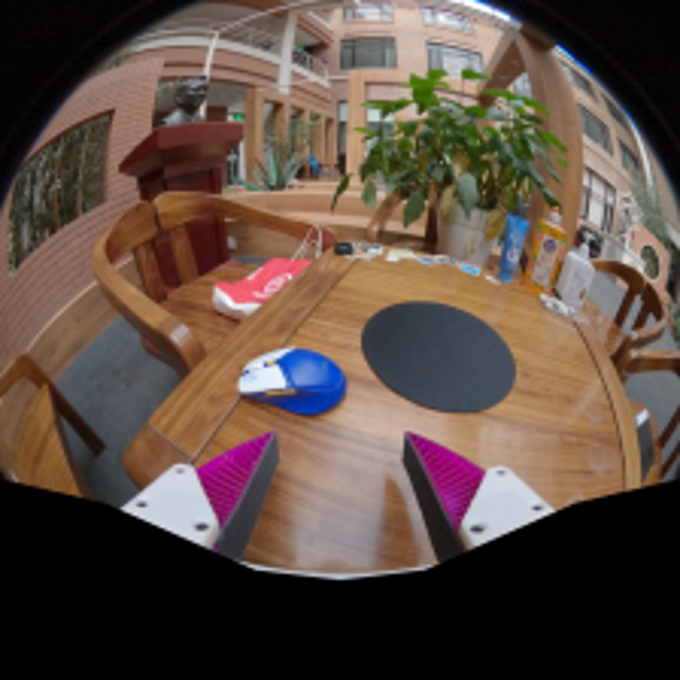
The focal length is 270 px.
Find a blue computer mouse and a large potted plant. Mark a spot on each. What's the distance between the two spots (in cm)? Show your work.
Blue computer mouse: pixel (292, 377), depth ≈ 24.0 cm
Large potted plant: pixel (465, 165), depth ≈ 72.8 cm
Offset across the image ≈ 83.5 cm
Depth offset = 72.8 − 24.0 = 48.8 cm
Total distance = √(offset across the image² + depth offset²) = √(83.5² + 48.8²) = 96.7 cm
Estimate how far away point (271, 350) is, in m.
0.314
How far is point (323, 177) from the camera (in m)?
5.650
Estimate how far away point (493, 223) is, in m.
0.779
